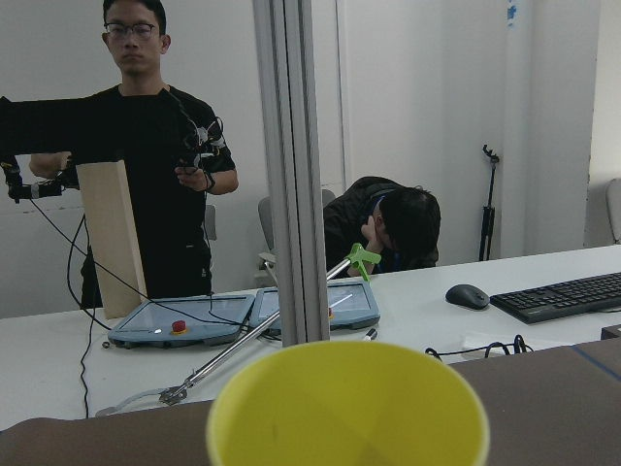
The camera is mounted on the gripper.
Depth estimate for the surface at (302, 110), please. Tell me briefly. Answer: Close to 0.515 m.
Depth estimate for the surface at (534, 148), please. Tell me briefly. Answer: Close to 2.345 m.
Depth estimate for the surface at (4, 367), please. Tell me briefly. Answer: Close to 0.954 m.
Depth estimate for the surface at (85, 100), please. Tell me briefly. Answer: Close to 1.046 m.
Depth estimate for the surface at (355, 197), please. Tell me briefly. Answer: Close to 1.687 m.
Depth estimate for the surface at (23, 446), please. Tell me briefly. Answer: Close to 0.534 m.
